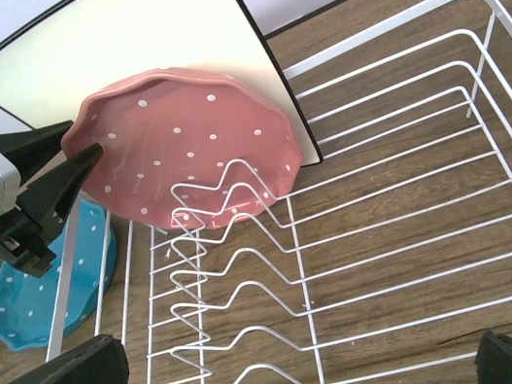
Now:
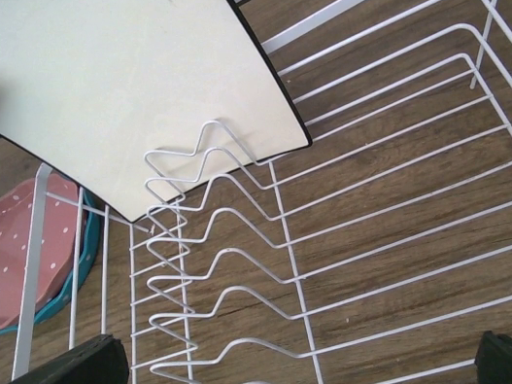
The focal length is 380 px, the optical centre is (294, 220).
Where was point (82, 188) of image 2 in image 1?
[108, 213]
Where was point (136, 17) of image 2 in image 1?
[176, 66]
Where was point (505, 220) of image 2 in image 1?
[501, 251]
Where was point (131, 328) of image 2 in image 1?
[149, 346]
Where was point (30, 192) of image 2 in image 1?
hidden
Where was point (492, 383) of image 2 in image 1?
on the gripper
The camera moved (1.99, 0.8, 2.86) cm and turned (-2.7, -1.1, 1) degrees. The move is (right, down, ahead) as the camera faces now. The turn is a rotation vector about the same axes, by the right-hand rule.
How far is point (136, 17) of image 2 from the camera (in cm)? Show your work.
Same point in image 1: (176, 66)
Lens distortion: small
With the camera's turn undone = (176, 66) rotated by (2.7, 1.1, -1) degrees = (179, 48)
Shift in x = 179 - 136 = 43 px
Pixels from centre = 179 - 294 = -115 px
Depth = (focal length · move right - pixels from centre · move ahead) / shift = (380 · 1.99 - (-115) · 2.86) / 43 = (756.2 - (-328.9)) / 43 = 1085.1 / 43 = 25.2 cm
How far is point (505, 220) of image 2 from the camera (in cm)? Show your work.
Same point in image 1: (501, 251)
Lens distortion: small
With the camera's turn undone = (501, 251) rotated by (2.7, 1.1, -1) degrees = (510, 230)
Shift in y = 230 - 220 = 10 px
Pixels from centre = 230 - 220 = 10 px
Depth = (focal length · move down - pixels from centre · move ahead) / shift = (380 · 0.8 - 10 · 2.86) / 10 = (304 - 28.6) / 10 = 275.4 / 10 = 27.5 cm
